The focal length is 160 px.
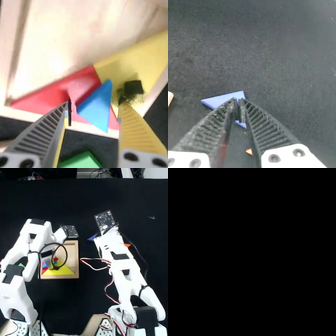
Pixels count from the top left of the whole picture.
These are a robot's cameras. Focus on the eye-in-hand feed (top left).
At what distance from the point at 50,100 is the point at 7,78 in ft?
0.11

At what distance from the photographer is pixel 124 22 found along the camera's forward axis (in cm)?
10.0

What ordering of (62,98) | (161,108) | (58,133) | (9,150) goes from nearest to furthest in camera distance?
(9,150)
(58,133)
(62,98)
(161,108)

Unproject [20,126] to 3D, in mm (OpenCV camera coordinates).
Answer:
(-54, 36, 134)

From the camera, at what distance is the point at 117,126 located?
142mm

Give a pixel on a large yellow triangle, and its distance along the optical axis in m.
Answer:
(141, 63), 0.114 m

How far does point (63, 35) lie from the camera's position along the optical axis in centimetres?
9.8

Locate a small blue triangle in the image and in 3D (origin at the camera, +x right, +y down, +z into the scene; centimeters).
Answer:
[96, 107], at (1.0, 1.8, 12.2)

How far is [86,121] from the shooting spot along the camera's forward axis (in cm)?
13.3

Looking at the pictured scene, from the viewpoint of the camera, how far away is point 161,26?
0.342 ft

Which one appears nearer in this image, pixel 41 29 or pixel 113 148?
pixel 41 29

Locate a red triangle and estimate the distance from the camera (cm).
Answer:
(57,94), 11.7 cm

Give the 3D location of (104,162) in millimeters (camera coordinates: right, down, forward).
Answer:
(21, 84, 173)

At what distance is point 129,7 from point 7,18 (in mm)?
70

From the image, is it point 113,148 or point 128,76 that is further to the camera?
point 113,148

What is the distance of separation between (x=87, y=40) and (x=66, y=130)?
8.2cm

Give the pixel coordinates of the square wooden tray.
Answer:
(75, 34)

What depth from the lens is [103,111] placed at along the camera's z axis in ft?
0.41

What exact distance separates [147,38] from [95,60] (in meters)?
0.04

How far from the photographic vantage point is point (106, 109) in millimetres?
125

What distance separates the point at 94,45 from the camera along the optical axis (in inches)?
4.12
